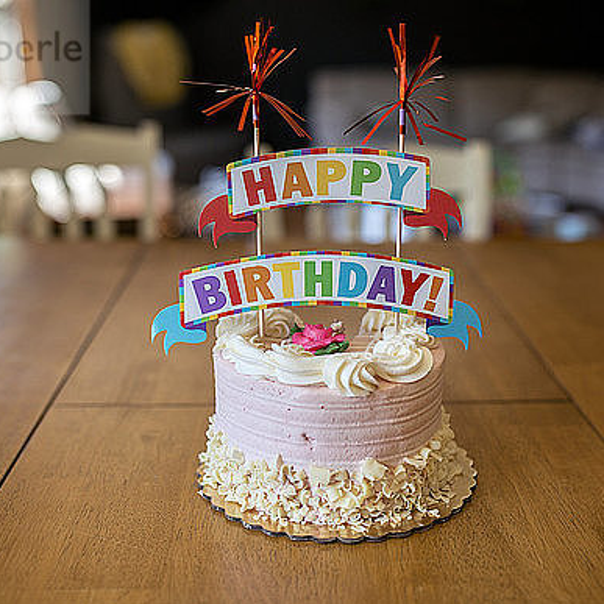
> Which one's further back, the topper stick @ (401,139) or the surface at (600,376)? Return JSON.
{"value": "surface at (600,376)"}
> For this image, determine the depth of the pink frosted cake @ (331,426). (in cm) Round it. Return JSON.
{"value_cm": 95}
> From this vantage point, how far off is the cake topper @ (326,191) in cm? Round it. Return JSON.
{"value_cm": 98}
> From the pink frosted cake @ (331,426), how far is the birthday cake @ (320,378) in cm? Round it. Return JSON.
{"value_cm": 4}
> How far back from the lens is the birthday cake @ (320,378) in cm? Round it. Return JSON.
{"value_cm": 96}
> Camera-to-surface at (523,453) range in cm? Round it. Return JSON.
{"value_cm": 110}
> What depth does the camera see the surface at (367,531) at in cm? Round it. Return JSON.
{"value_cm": 96}
